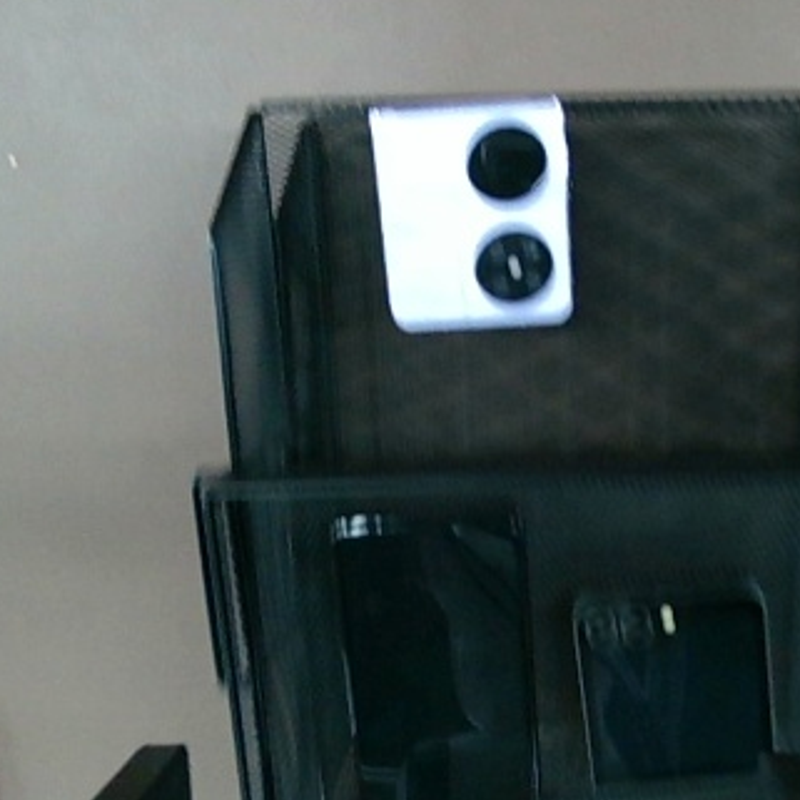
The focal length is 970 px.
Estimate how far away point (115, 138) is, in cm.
45.6
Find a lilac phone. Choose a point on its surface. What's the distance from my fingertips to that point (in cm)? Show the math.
Where the fingertips would meet: pixel (483, 776), depth ≈ 16.4 cm
Lilac phone: pixel (474, 213), depth ≈ 37.4 cm
Forward = object depth - fingertip depth = 37.4 - 16.4 = 21.0 cm
Right of the fingertips ≈ -1.7 cm
Down from the fingertips ≈ -14.2 cm
Total distance = sqrt(forward^2 + right^2 + down^2) = sqrt(21.0^2 + (-1.7)^2 + (-14.2)^2) = 25.4 cm
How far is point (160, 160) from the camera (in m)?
0.458
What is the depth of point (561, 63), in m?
0.443
